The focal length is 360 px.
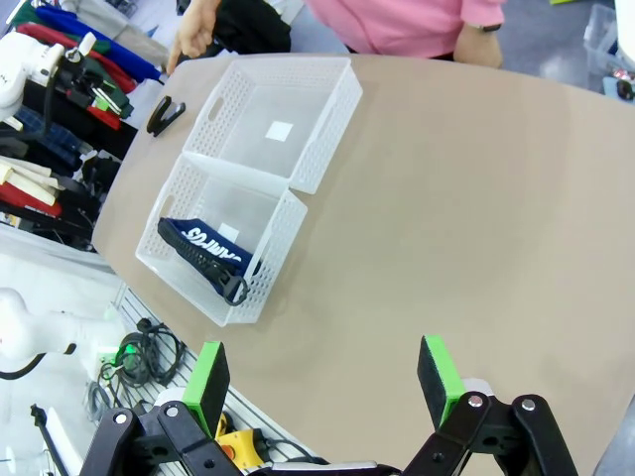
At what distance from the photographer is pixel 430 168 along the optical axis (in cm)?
45.8

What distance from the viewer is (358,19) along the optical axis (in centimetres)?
58.0

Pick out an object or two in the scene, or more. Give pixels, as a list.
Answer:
- pouch (203, 247)

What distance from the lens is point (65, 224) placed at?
90.09 inches

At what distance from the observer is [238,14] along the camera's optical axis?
5.610 ft

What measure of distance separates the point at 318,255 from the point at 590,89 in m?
1.495

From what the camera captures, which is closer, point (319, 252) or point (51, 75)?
point (319, 252)

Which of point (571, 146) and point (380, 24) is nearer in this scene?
point (571, 146)

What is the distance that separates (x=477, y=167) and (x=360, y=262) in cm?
19.9

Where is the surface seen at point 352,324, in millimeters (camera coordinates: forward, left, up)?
(455, -45, -102)

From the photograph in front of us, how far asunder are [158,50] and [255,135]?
10.633 ft

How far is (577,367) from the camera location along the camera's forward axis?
30.3 cm

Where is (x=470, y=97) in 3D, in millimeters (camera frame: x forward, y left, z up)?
(452, -218, 210)

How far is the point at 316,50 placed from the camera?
6.595 feet

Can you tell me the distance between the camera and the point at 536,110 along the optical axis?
1.305ft

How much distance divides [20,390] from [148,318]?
813mm

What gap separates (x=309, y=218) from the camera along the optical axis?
53.6 cm

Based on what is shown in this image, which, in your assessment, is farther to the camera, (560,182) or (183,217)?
(183,217)
